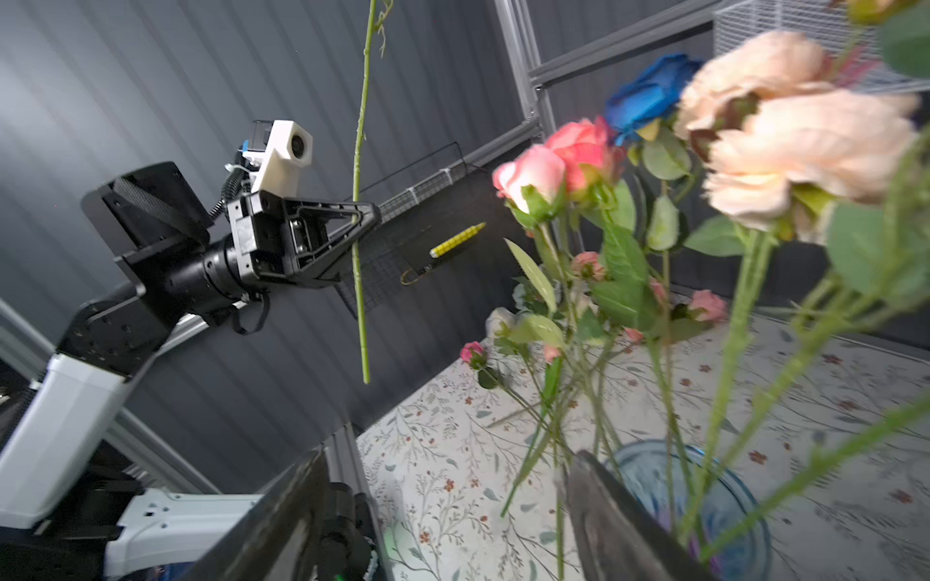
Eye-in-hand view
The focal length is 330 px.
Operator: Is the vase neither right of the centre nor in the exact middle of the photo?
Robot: no
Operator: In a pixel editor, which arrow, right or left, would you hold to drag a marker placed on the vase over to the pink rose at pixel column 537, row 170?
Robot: left
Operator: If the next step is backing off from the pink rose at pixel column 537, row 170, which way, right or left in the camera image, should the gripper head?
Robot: left
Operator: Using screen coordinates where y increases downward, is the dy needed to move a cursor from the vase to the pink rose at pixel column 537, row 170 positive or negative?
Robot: negative
